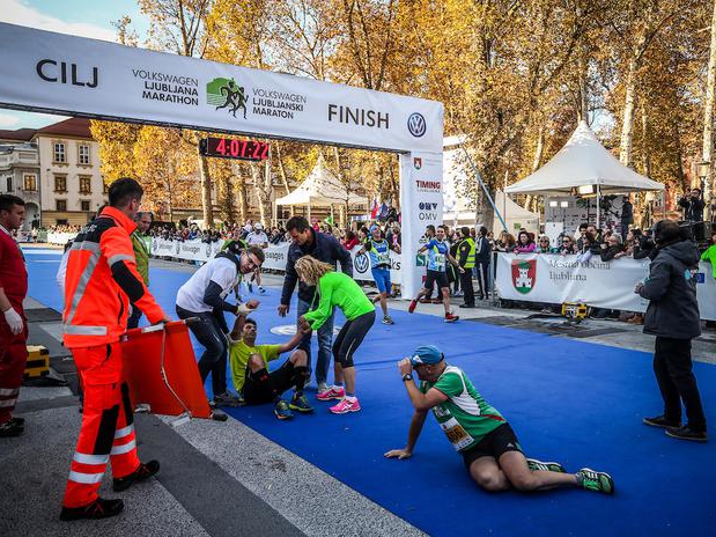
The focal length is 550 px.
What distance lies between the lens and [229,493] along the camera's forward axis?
379cm

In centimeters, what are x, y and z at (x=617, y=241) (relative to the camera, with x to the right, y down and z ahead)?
(556, -58, 1169)

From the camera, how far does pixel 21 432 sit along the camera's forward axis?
4956 mm

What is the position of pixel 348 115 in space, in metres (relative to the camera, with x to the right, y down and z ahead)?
(-0.20, -3.37, 12.12)

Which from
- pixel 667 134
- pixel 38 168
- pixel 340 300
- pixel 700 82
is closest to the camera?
pixel 340 300

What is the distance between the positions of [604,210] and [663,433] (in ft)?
46.3

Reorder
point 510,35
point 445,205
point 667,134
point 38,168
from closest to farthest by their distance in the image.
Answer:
point 510,35, point 445,205, point 667,134, point 38,168

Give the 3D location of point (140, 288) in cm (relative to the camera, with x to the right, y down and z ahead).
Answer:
(-135, 13, 344)

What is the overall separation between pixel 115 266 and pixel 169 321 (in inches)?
21.4

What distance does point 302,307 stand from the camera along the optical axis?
646 centimetres

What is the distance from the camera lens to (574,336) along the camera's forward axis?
381 inches

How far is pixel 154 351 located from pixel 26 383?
381cm

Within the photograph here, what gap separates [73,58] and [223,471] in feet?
25.7

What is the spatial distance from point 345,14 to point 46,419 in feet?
74.1

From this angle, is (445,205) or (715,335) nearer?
(715,335)

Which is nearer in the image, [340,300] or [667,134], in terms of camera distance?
[340,300]

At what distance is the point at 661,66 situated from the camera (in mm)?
29579

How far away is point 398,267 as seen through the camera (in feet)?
54.7

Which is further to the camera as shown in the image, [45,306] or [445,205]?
[445,205]

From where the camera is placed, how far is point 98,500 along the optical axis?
3.48 meters

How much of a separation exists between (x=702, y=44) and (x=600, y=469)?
32.8m

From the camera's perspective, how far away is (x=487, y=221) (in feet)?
68.2

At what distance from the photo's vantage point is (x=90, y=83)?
9.25 metres
